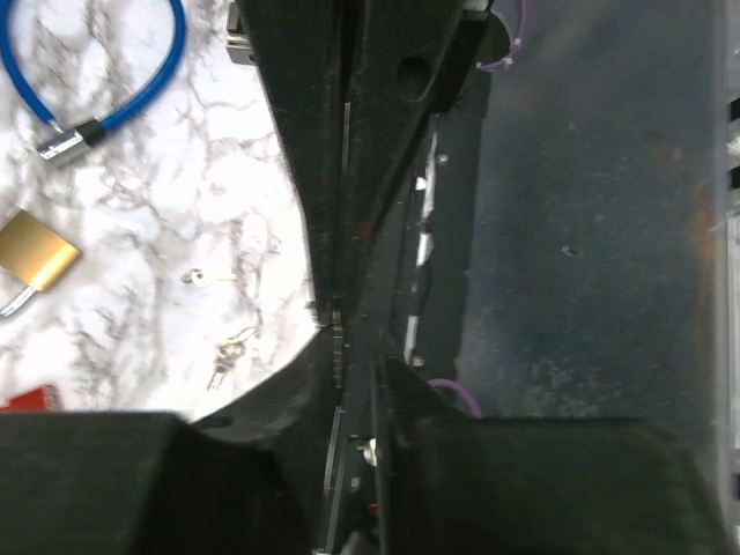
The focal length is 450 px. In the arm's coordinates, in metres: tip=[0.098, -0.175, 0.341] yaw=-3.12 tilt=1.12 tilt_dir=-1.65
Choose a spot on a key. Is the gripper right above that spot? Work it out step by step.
Key: pixel (201, 278)
Where the gripper would land: (299, 373)
Gap right in the image ≈ -0.102 m
Gap up in the image ≈ 0.093 m
Image right, in the arm's axes = (cos(yaw), sin(yaw)) = (cos(-3.12), sin(-3.12)) = (-1.000, -0.022)
Image up, in the arm's axes = (-sin(yaw), cos(yaw)) = (0.022, -1.000)
Move = gap right × image right + gap up × image up = -0.102 × (-1.000, -0.022) + 0.093 × (0.022, -1.000) = (0.104, -0.091) m
Goal = tip + move = (0.098, -0.175) + (0.104, -0.091) = (0.202, -0.266) m
Length of the move = √(0.104² + (-0.091)²) = 0.138 m
Lined up (within 0.02 m)? 0.138 ≥ 0.02, so no
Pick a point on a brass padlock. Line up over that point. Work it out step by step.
Brass padlock: pixel (35, 253)
Where the gripper would land: (299, 373)
Gap right in the image ≈ -0.246 m
Gap up in the image ≈ 0.104 m
Image right, in the arm's axes = (cos(yaw), sin(yaw)) = (cos(-3.12), sin(-3.12)) = (-1.000, -0.022)
Image up, in the arm's axes = (-sin(yaw), cos(yaw)) = (0.022, -1.000)
Move = gap right × image right + gap up × image up = -0.246 × (-1.000, -0.022) + 0.104 × (0.022, -1.000) = (0.248, -0.099) m
Goal = tip + move = (0.098, -0.175) + (0.248, -0.099) = (0.346, -0.274) m
Length of the move = √(0.248² + (-0.099)²) = 0.267 m
Already lined up (within 0.02 m)? 0.267 ≥ 0.02, so no
